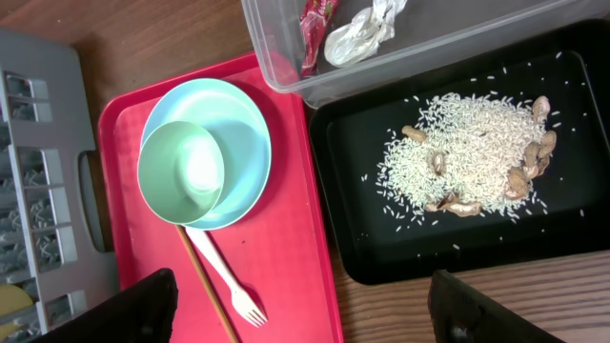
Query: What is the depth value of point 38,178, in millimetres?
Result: 382 millimetres
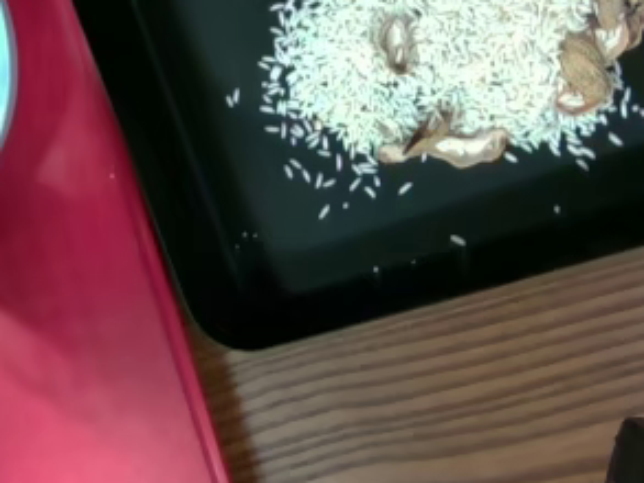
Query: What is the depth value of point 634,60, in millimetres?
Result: 281 millimetres
